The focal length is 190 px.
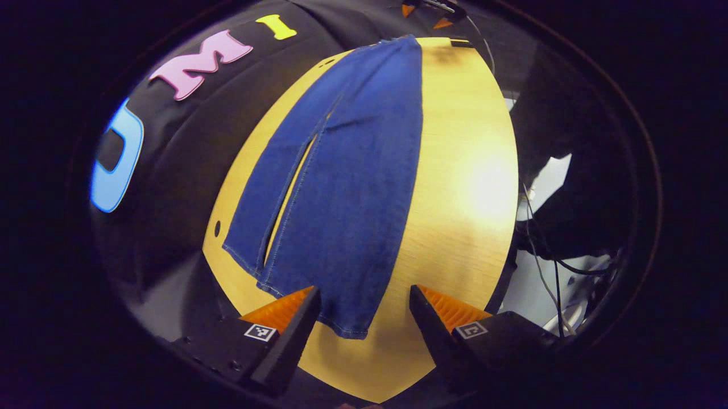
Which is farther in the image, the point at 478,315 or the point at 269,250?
the point at 269,250

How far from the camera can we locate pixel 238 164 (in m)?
0.43

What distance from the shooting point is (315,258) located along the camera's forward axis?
0.20m

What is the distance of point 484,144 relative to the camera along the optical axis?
0.16m

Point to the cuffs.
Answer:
(318, 307)

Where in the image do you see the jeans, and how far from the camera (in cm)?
(347, 187), 21.3 cm

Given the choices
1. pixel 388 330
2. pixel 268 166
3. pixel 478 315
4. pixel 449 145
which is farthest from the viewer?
pixel 268 166

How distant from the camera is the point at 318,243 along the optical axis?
0.670 feet

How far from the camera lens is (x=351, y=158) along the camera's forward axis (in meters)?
0.23

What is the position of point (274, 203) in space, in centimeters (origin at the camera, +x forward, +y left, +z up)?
(26.7, 14.3, 0.8)

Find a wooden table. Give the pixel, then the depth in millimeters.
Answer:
[454, 187], 160 millimeters

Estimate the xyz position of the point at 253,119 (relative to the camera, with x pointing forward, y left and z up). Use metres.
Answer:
(0.496, 0.400, 0.362)

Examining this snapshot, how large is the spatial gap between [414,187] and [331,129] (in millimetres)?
184

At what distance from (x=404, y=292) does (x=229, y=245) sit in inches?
14.22

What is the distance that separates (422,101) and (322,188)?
0.20 m

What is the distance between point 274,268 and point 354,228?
0.450ft

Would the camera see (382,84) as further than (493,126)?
Yes

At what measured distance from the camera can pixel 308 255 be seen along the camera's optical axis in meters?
0.20

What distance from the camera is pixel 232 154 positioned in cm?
48.0

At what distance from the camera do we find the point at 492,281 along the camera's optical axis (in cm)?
11.6
